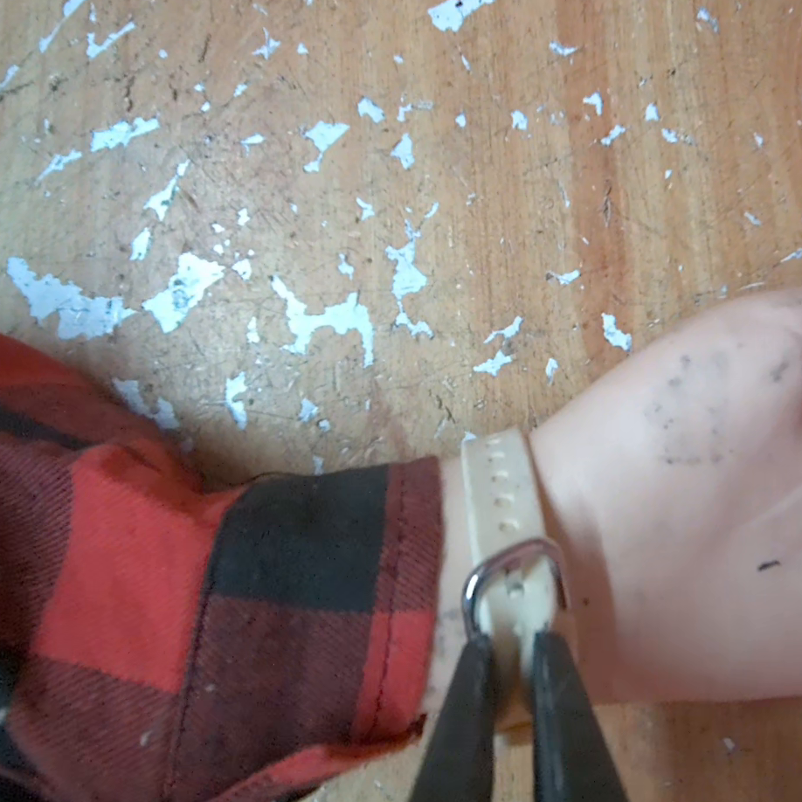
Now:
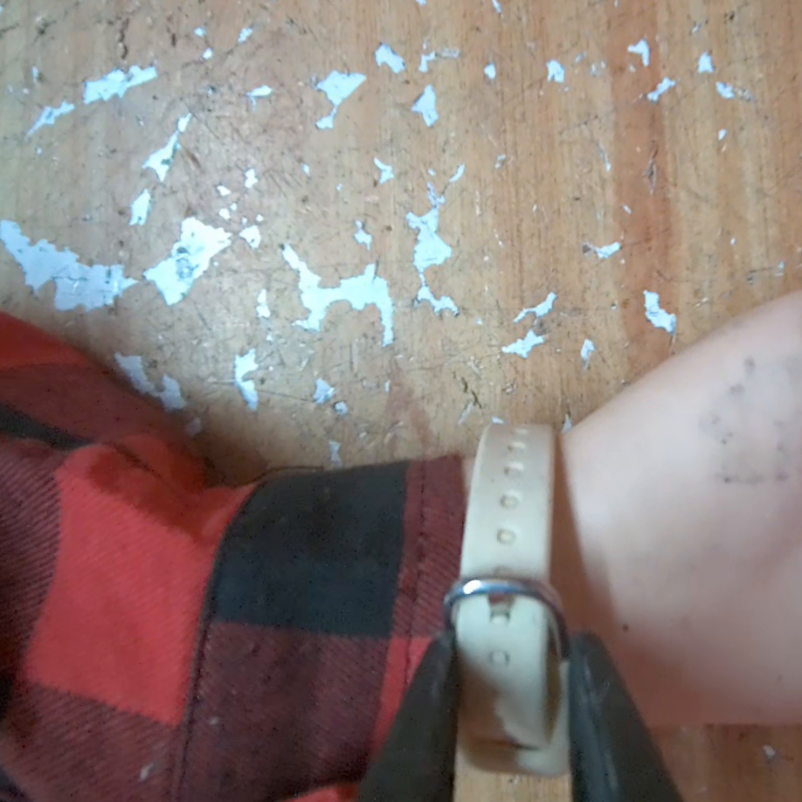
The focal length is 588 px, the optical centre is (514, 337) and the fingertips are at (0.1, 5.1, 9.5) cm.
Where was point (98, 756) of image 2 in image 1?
[101, 724]
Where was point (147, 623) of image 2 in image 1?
[150, 599]
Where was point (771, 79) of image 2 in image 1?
[710, 125]
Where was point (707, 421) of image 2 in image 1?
[650, 410]
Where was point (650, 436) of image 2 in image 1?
[602, 426]
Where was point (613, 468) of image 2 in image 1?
[572, 456]
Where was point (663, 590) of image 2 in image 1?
[618, 565]
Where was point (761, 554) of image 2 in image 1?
[704, 531]
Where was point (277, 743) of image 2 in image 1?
[266, 712]
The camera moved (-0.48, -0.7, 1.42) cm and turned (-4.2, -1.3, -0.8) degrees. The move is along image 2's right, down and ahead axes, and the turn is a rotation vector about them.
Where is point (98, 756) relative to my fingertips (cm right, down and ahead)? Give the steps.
Match in image 1: (101, 724)
Lens distortion: small
Corrected for the turn = (101, 724) rotated by (4.2, 1.3, 0.8) degrees = (133, 655)
Disparity in y = 655 - 756 = -101 px
Pixels from centre = 655 - 337 = 318 px
Depth = (focal length · move down - pixels from centre · move ahead) / disparity = (588 · (-0.7) - 318 · 1.42) / (-101) = (-411.6 - 451.56) / (-101) = -863.16 / (-101) = 8.5 cm
Right of the camera ≈ -6.1 cm
Down from the camera ≈ 5.7 cm
From the fingertips = (right, down, depth) - fingertips = (-6.1, 5.7, 8.5) - (0.1, 5.1, 9.5) = (-6.2, 0.6, -1.0) cm
Between the fingers? no
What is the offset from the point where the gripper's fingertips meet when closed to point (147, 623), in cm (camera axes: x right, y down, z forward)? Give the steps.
Match in image 1: (150, 599)
Lens distortion: small
Corrected for the turn = (150, 599) rotated by (4.2, 1.3, 0.8) degrees = (175, 541)
Disparity in y = 541 - 623 = -82 px
Pixels from centre = 541 - 337 = 204 px
Depth = (focal length · move down - pixels from centre · move ahead) / disparity = (588 · (-0.7) - 204 · 1.42) / (-82) = (-411.6 - 289.68) / (-82) = -701.28 / (-82) = 8.6 cm
Right of the camera ≈ -5.4 cm
Down from the camera ≈ 3.9 cm
From the fingertips = (right, down, depth) - fingertips = (-5.4, 3.9, 8.6) - (0.1, 5.1, 9.5) = (-5.5, -1.2, -0.9) cm
Between the fingers? no
